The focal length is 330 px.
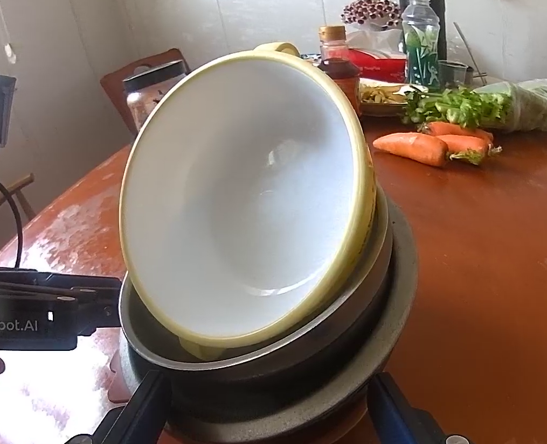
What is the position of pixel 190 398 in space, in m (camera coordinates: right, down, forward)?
(-0.030, 0.062, 0.105)

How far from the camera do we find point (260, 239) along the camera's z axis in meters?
0.136

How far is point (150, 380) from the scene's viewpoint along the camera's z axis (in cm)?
9.5

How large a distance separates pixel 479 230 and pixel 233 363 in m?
0.245

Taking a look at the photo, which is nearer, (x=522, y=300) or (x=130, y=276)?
(x=130, y=276)

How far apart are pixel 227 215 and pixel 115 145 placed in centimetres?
139.1

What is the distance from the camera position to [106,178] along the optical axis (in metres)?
0.477

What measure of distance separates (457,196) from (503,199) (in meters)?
0.053

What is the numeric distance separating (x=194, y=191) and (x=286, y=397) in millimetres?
101

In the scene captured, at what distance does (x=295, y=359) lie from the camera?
0.096 meters

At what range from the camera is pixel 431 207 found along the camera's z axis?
280mm

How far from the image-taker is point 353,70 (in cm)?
39.9

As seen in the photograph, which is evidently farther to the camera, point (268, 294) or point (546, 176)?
point (546, 176)

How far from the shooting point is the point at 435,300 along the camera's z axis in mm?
196

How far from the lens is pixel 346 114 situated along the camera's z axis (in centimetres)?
10.0

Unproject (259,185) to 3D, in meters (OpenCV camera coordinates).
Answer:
(-0.006, -0.016, 0.145)

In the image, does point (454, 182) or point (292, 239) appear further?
point (454, 182)
